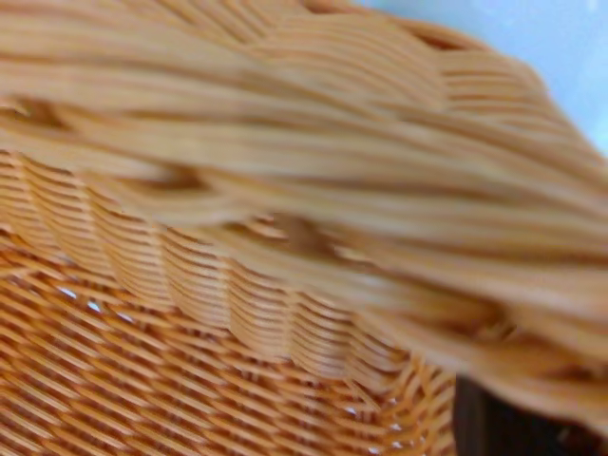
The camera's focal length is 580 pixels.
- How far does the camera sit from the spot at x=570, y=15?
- Depth: 0.12 metres.
